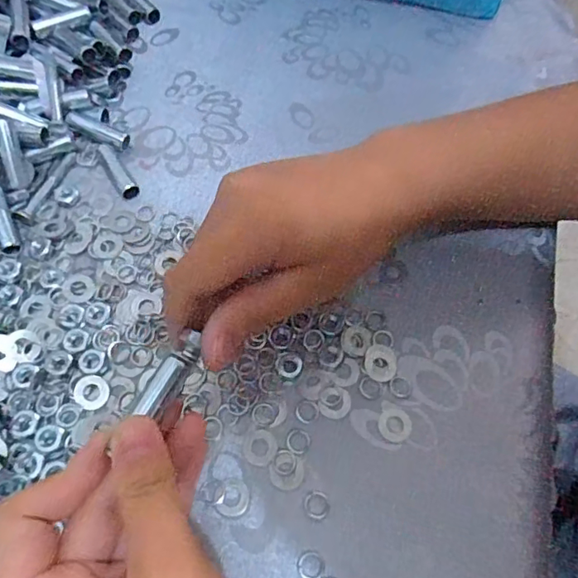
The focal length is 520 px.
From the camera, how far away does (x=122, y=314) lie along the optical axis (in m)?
0.280

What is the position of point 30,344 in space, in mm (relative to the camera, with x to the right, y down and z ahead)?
(-131, 28, 265)

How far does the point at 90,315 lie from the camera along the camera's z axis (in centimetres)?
27.6

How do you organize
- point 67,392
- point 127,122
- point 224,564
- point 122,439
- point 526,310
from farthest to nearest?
point 127,122 > point 526,310 > point 67,392 > point 224,564 > point 122,439

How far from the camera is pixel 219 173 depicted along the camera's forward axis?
32.7 centimetres

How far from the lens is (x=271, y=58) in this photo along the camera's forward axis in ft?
1.240

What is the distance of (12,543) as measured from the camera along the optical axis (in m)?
0.164

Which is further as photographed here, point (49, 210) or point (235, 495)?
point (49, 210)

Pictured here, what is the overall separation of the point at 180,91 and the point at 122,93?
0.128 ft

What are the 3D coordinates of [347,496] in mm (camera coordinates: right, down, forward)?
(27, 96, 243)

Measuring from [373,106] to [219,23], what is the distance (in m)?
0.138

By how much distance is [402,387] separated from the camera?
0.264 metres

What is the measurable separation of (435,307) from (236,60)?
0.226 meters

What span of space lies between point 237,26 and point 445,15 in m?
0.157

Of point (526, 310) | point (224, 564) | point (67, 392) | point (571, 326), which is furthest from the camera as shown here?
point (571, 326)

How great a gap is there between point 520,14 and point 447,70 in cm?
8.6

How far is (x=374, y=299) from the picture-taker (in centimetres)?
28.5

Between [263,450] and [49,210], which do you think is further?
[49,210]

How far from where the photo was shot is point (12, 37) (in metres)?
0.335

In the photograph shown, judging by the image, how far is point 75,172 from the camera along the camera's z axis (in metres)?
0.324

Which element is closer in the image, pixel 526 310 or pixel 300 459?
pixel 300 459

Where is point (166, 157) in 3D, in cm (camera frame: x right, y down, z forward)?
(-7.8, -8.3, 33.3)

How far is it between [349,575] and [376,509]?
0.098ft
